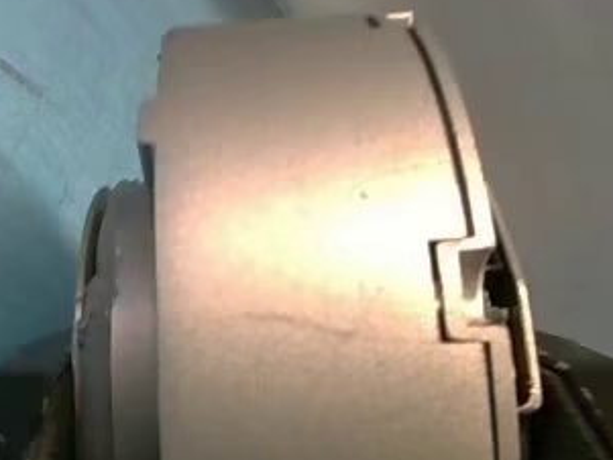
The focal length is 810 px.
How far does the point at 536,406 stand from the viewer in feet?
0.254

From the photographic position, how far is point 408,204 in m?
0.076

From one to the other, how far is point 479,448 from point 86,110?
0.122m

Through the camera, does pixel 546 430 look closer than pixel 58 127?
Yes

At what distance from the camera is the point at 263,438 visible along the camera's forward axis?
0.067 m

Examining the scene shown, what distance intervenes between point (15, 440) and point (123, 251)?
2.2 cm

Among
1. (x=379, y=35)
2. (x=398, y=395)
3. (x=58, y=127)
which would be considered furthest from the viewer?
(x=58, y=127)

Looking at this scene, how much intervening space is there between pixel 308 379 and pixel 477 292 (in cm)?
1.8

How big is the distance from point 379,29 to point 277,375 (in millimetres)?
45

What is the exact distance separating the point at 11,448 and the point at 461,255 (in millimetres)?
45

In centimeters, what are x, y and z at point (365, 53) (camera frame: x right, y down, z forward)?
(0.6, -1.9, 9.0)

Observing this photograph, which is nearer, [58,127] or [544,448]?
[544,448]

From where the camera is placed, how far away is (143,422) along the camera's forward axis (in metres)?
0.073

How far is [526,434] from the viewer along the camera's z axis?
0.083 m

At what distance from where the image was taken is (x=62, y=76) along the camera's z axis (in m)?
0.163

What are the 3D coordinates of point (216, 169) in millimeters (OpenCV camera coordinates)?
(-9, -6, 77)

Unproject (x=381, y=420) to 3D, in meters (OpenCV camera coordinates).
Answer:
(0.006, 0.016, 0.068)

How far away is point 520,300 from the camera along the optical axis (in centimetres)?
7.7

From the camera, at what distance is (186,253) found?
0.234 feet

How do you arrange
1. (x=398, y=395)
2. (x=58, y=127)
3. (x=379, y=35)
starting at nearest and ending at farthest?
(x=398, y=395)
(x=379, y=35)
(x=58, y=127)

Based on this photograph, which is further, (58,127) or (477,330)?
(58,127)

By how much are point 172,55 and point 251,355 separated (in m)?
0.038

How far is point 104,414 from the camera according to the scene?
2.96 inches
